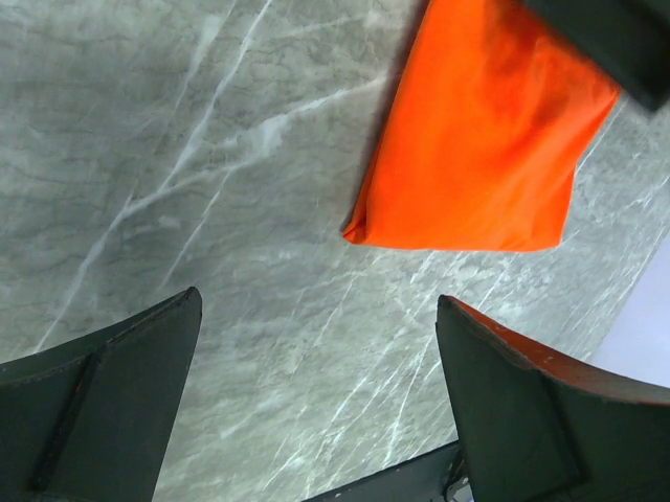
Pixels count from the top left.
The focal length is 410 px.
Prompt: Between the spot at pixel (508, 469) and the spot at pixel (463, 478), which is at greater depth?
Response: the spot at pixel (463, 478)

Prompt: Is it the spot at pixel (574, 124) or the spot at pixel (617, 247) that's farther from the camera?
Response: the spot at pixel (617, 247)

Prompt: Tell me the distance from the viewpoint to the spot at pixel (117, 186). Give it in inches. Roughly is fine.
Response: 6 inches

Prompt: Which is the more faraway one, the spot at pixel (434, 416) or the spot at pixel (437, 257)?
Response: the spot at pixel (434, 416)

